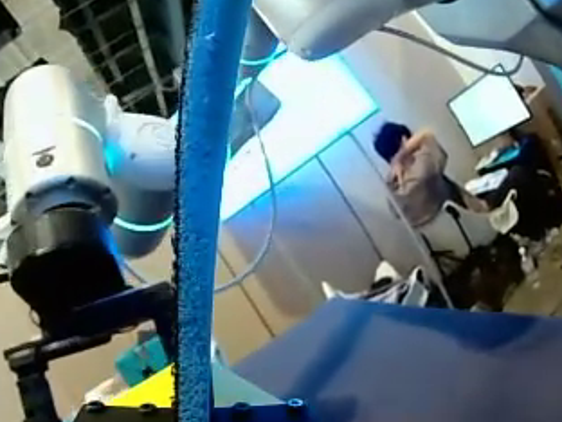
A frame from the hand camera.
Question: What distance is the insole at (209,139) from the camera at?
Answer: It's roughly 0.059 m from the lens.

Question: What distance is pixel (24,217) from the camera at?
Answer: It's roughly 0.240 m from the lens.

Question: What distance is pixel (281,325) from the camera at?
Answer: It's roughly 2.246 m from the lens.

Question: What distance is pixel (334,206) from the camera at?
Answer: It's roughly 2.217 m from the lens.

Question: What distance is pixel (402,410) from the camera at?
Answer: It's roughly 0.381 m from the lens.

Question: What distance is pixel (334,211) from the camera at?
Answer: It's roughly 2.216 m from the lens.

